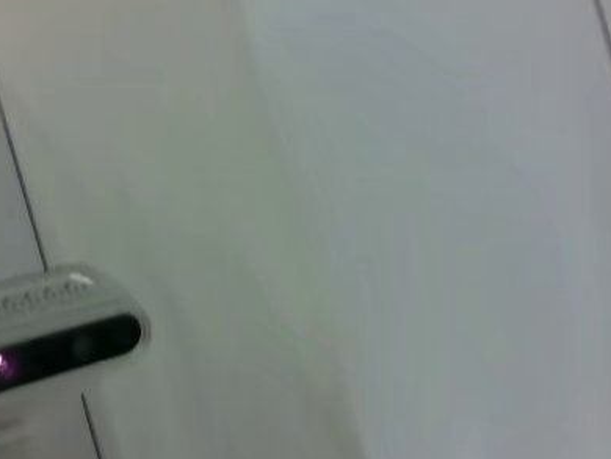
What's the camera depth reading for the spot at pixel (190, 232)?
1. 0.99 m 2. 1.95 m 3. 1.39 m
3.
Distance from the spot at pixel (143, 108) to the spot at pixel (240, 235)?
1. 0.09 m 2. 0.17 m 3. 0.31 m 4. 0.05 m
3.
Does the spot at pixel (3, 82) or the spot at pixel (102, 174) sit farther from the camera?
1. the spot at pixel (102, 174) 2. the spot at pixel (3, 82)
2.
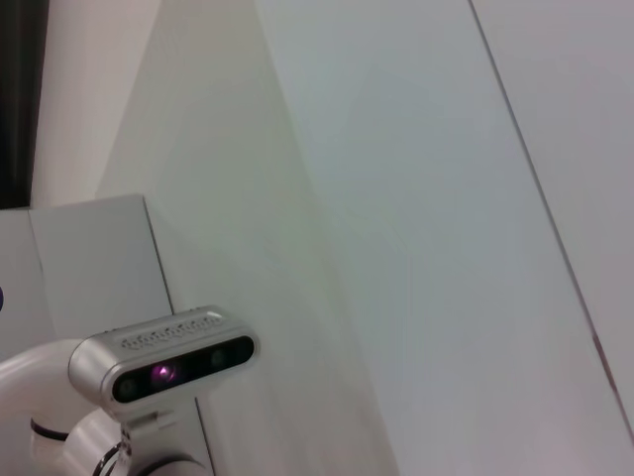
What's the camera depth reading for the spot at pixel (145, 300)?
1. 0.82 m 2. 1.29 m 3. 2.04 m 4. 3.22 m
3.
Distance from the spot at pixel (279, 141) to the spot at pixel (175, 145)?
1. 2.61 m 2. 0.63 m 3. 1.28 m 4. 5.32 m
2.
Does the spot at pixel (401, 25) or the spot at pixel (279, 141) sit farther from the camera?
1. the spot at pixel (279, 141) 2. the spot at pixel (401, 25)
1.
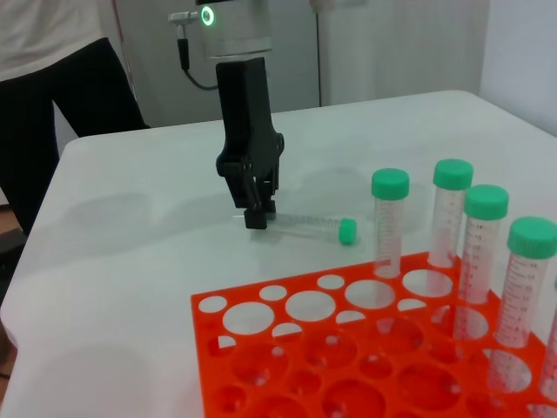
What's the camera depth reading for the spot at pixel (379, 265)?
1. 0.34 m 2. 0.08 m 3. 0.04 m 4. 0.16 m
1.
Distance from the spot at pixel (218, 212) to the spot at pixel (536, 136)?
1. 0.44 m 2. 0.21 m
1.
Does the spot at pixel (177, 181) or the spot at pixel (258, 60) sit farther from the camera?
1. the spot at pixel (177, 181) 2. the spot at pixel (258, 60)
1.
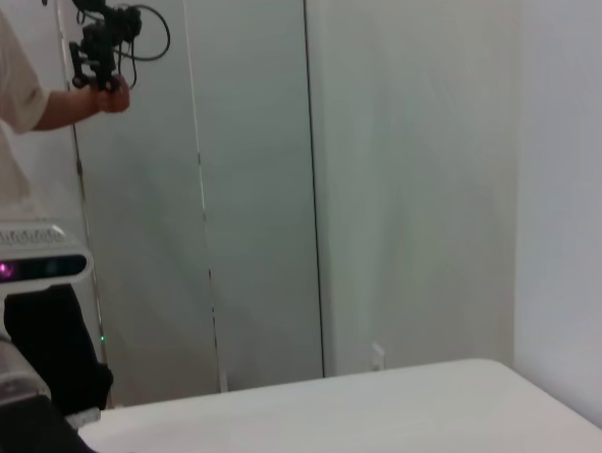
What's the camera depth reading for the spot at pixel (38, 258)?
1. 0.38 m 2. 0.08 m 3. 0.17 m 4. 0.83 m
1.
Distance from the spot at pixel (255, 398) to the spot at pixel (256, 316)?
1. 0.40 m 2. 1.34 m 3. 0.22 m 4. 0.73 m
2.
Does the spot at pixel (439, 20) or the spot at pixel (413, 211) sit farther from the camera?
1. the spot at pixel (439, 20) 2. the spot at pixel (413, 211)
2.
